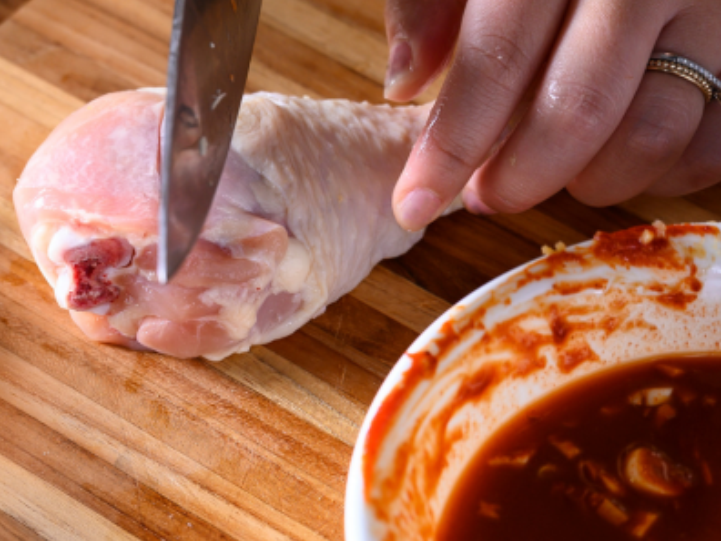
Quick sanity check: the exposed chicken meat at 246,234 more than 90 cm out from the camera?
No
From where this photo was taken, how far away is the point at 13,532?
37.1 cm
Along the viewing direction, how far away is the point at 554,128?
38.4 cm
For this image, determine the depth of the point at 153,416.
39.2 cm
Depth of the point at 110,514 from the viewer?
37.5 cm
What's the distance between the point at 554,128 and the exposed chicken meat at 246,234?
8.5 cm
Measure the point at 153,416 to the point at 110,514, straight line.
3.0 cm
